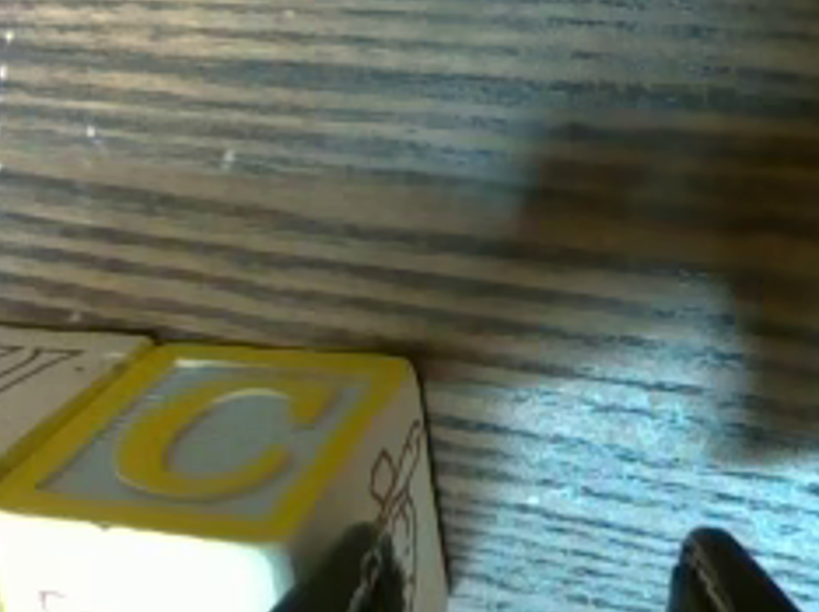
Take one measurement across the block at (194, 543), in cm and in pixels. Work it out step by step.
Actual size ≈ 3.9 cm
Endpoints: (4, 606), (430, 466)
Size in the image = √((430 - 4)² + (606 - 466)²) = 448 px
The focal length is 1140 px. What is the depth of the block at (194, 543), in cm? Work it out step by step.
Depth = focal length · actual size / size in the image = 1140 · 3.9 / 448 = 9.9 cm
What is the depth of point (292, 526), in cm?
9.1
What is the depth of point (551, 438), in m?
0.11
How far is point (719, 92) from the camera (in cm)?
9.6
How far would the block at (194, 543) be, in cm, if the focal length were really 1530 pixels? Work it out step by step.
Depth = focal length · actual size / size in the image = 1530 · 3.9 / 448 = 13.3 cm
